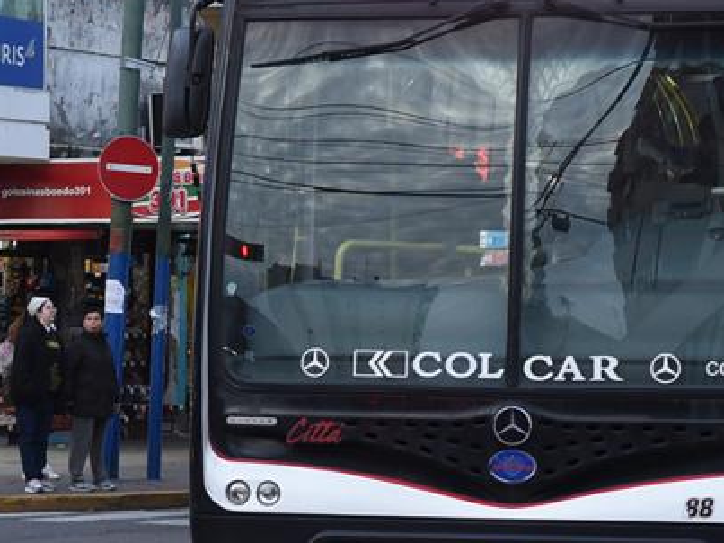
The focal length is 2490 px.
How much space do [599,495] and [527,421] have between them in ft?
1.27

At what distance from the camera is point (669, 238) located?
955 centimetres

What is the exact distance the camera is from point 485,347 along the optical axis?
31.4 ft

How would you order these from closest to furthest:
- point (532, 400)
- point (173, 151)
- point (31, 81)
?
1. point (532, 400)
2. point (173, 151)
3. point (31, 81)

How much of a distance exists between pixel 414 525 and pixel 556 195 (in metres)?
1.38

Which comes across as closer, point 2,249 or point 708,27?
point 708,27

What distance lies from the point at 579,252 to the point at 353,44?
1241 millimetres

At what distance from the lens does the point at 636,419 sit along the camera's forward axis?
371 inches

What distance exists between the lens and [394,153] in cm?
975

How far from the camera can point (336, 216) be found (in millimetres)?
9758

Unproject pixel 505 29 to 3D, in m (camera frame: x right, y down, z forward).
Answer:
(0.56, -0.95, 9.79)

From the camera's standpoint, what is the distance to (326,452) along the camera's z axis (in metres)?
9.68

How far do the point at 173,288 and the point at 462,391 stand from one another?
65.3 feet

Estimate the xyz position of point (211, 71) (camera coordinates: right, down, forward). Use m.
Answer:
(-0.62, -0.82, 10.24)

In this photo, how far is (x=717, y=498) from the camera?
9379mm

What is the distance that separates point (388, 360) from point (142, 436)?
2075cm

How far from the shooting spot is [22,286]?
3032cm

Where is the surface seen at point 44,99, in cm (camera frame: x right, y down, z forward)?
(-374, -202, 2932)

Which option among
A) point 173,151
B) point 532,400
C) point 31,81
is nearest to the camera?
point 532,400

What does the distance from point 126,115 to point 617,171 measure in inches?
564

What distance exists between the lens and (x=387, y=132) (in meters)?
9.79

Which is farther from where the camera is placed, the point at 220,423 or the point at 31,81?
the point at 31,81

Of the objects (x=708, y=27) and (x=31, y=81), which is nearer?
(x=708, y=27)
